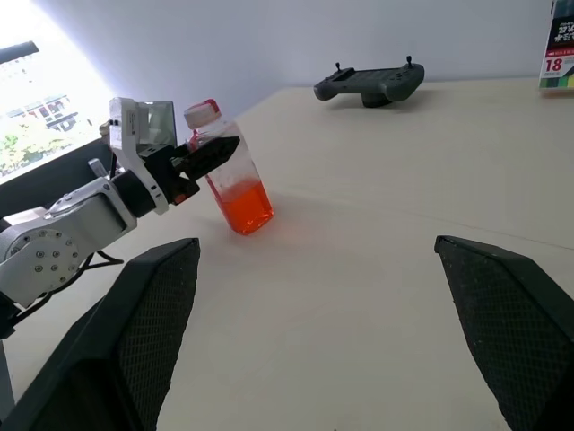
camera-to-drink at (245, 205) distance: 42.6 centimeters
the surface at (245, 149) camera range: 40.7 centimeters
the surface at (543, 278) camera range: 6.9 centimeters
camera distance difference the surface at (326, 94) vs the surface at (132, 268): 59.0 centimeters
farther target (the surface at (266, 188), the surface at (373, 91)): the surface at (373, 91)
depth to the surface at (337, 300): 29.8 centimeters
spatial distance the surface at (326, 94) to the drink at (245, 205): 34.6 centimeters
